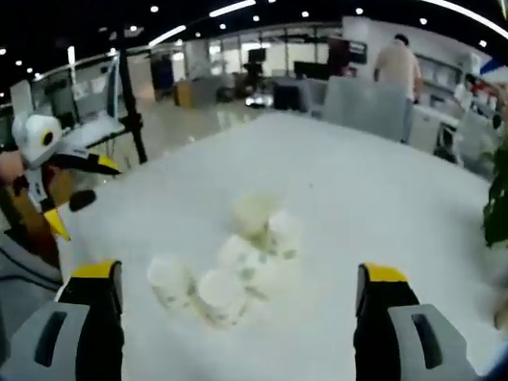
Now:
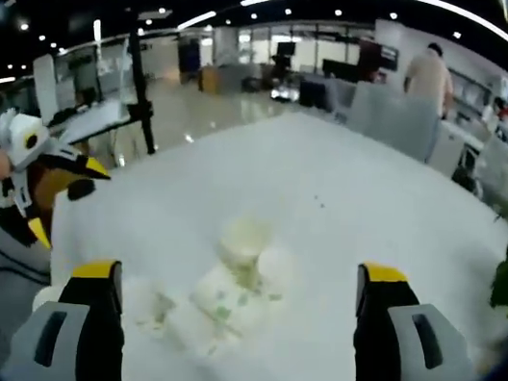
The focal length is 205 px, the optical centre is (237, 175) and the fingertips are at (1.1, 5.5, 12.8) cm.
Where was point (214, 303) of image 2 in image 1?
[237, 266]
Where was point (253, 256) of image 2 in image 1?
[264, 222]
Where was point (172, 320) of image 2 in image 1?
[200, 293]
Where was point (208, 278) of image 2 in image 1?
[226, 246]
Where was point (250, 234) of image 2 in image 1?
[257, 206]
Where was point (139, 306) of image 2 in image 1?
[170, 280]
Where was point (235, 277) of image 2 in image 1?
[249, 242]
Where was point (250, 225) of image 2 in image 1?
[256, 199]
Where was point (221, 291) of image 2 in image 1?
[242, 253]
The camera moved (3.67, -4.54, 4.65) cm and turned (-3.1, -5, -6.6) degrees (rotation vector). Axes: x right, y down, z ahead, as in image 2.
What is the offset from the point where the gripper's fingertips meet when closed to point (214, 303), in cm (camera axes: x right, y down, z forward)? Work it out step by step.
Match in image 1: (237, 266)
Lens distortion: too large to triangulate
Estimated depth: about 20.2 cm
Right of the camera: about -2.7 cm
Down from the camera: about 14.8 cm
Offset = (right, down, depth) - fingertips = (-2.7, 14.8, 20.2) - (1.1, 5.5, 12.8) = (-3.8, 9.3, 7.4) cm
Is that point where the fingertips would close? no
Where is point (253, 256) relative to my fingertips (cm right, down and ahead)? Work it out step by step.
Match in image 1: (264, 222)
Lens distortion: too large to triangulate
Estimated depth: about 24.8 cm
Right of the camera: about 2.1 cm
Down from the camera: about 10.4 cm
Offset = (right, down, depth) - fingertips = (2.1, 10.4, 24.8) - (1.1, 5.5, 12.8) = (1.0, 4.9, 12.0) cm
Is that point where the fingertips would close? no
